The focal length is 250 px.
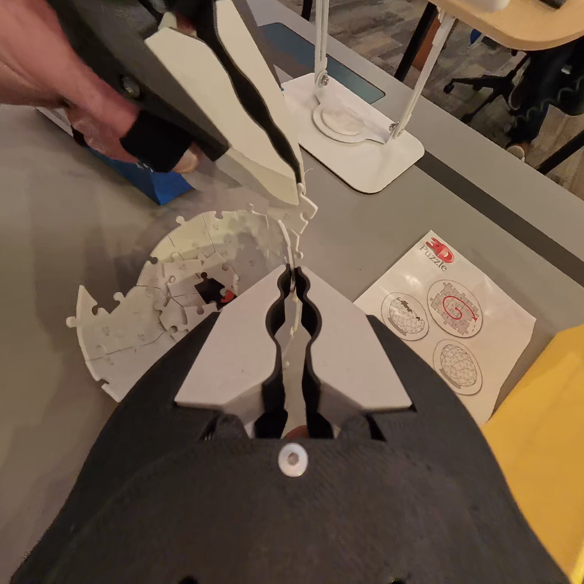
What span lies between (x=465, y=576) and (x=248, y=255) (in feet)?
0.56

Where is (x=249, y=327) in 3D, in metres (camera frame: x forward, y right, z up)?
(0.089, -0.015, -0.013)

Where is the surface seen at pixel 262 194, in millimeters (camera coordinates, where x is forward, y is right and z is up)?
(137, -16, 54)

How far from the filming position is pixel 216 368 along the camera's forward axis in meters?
0.07

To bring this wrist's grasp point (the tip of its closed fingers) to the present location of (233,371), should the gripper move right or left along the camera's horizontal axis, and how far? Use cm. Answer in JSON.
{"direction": "left", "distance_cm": 1.8}

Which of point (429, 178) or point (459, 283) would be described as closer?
point (459, 283)

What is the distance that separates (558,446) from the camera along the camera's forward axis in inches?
5.53

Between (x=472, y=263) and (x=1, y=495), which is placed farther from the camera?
(x=472, y=263)

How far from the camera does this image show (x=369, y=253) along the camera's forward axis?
269 millimetres

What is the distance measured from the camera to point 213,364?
74 mm

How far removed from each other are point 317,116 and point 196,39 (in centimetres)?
29.4

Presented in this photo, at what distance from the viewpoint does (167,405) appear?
6.3cm

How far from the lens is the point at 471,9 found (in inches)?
7.24

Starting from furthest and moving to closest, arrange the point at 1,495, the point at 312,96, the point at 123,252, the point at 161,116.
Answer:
the point at 312,96
the point at 123,252
the point at 1,495
the point at 161,116

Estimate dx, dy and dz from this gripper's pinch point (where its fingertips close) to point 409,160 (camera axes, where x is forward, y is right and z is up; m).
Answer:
(0.194, 0.166, 0.171)

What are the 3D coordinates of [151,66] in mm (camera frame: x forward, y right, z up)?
(86, -49, 79)

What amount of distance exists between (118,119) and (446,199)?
368 millimetres

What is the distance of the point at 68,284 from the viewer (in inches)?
7.81

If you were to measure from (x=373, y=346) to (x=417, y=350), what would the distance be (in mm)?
178

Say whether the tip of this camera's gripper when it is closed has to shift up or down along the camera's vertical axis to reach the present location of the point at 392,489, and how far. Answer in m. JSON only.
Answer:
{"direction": "down", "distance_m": 0.052}

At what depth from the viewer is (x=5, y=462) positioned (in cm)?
14.9

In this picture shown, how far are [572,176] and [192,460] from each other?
288.7 cm

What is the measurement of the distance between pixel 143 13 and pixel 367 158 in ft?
0.99

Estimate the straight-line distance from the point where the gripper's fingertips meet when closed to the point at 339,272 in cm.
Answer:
11.1

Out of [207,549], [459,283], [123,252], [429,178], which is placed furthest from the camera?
[429,178]

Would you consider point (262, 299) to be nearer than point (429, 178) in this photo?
Yes

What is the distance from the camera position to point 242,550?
39 mm
